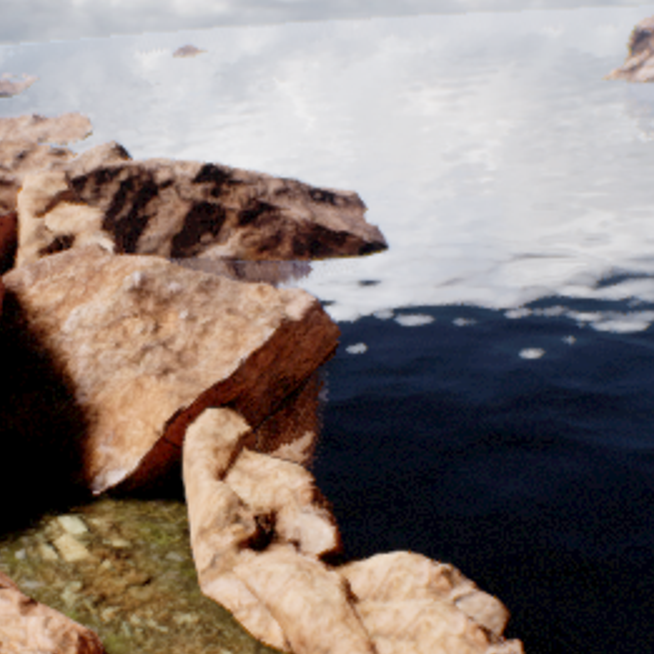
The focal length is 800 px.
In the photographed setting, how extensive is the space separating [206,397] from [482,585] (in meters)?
18.7

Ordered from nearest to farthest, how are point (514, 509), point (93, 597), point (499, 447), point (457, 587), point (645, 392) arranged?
point (93, 597)
point (457, 587)
point (514, 509)
point (499, 447)
point (645, 392)

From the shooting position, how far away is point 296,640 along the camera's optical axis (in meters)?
34.4

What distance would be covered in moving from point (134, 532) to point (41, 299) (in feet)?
95.2

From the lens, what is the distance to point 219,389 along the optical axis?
164ft

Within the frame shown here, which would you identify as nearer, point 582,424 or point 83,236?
point 582,424

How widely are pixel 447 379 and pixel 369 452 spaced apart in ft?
42.0

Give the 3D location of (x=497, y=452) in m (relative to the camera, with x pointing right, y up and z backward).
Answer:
(10.54, -8.44, -55.51)

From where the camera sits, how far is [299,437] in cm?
5586

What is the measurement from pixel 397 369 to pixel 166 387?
2244 centimetres

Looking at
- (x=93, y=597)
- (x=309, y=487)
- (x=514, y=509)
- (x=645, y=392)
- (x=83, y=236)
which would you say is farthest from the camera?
(x=83, y=236)

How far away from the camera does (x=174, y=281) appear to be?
61.3 metres

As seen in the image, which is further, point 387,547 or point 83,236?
point 83,236

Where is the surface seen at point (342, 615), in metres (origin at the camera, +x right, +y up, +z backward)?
(0.52, -12.63, -34.92)

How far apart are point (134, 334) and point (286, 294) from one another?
11480mm

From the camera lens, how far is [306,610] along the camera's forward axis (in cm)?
3460

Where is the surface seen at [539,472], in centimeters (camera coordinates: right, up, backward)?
(1267, -934, -5354)

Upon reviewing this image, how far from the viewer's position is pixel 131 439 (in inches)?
1865

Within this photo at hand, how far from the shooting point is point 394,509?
160 feet

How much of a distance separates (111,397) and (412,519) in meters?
20.0

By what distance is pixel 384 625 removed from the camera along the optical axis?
35.7m

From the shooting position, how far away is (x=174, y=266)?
63.7 meters

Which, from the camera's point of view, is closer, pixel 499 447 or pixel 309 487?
pixel 309 487
